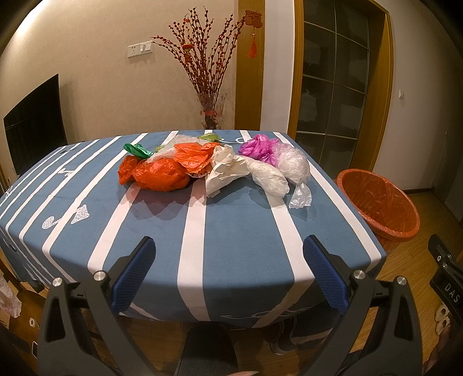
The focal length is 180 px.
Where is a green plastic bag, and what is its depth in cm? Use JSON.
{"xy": [135, 149], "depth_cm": 28.9}
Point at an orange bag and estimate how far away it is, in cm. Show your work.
Position in the image: (164, 175)
Opposite edges: (160, 158), (160, 191)
Apparent size = 191 - 158 = 33 px
True size ≈ 5.2 cm
Distance = focal length × true size / apparent size = 180 × 5.2 / 33 = 28.4 cm
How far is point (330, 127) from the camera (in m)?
1.393
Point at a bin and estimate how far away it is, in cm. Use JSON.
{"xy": [372, 188], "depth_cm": 43.6}
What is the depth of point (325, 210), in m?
0.276
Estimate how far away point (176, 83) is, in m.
0.896
